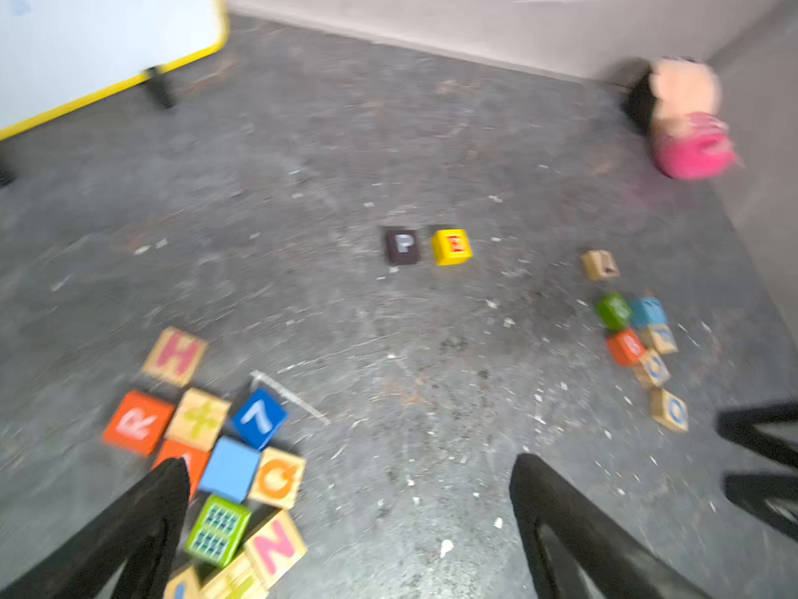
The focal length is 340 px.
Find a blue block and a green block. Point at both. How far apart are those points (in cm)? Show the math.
Blue block: at (232, 464), depth ≈ 22.4 cm
Green block: at (216, 537), depth ≈ 20.6 cm
Offset across the image ≈ 3.3 cm
Depth offset = 22.4 − 20.6 = 1.8 cm
Distance = √(offset across the image² + depth offset²) = √(3.3² + 1.8²) = 3.8 cm
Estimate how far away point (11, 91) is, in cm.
23.7
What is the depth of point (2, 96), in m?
0.235
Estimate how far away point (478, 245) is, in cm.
37.1
